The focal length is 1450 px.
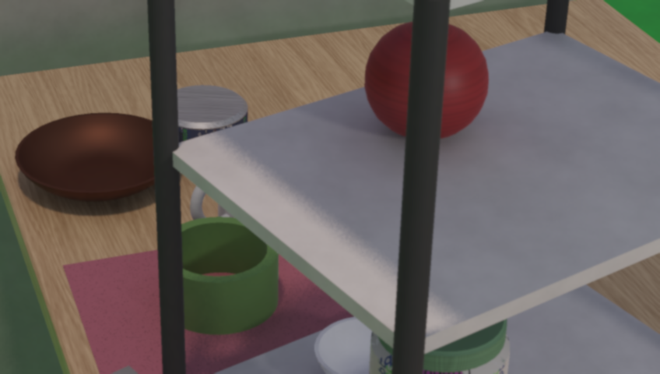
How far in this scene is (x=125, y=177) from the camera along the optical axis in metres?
1.300

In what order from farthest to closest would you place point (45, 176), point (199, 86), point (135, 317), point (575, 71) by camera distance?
point (199, 86)
point (45, 176)
point (135, 317)
point (575, 71)

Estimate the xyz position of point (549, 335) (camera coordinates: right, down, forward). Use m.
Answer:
(0.167, 0.112, 1.098)

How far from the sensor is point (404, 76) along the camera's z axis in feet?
2.962

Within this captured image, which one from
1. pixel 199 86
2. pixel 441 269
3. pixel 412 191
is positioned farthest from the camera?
pixel 199 86

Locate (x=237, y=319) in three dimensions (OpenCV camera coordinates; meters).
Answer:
(-0.070, 0.101, 1.102)

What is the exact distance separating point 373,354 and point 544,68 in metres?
0.293

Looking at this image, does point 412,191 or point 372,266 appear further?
point 372,266

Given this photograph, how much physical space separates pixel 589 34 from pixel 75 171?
0.614m

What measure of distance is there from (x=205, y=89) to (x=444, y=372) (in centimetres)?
61.6

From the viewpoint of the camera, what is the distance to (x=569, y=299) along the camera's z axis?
3.739 feet

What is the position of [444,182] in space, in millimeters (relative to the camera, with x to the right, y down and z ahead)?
(71, -3, 900)

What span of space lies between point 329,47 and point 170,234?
63.6cm

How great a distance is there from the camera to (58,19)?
154.7cm

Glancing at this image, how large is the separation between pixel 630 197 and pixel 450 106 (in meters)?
0.125

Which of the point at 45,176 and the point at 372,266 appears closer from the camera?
the point at 372,266

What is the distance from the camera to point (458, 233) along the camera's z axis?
85.0 cm

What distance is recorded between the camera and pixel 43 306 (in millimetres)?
1160

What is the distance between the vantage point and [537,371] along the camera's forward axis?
106.0 centimetres

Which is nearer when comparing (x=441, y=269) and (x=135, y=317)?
(x=441, y=269)

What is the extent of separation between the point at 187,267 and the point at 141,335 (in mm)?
82

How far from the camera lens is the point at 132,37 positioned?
1.588 metres

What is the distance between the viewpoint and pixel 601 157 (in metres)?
0.933
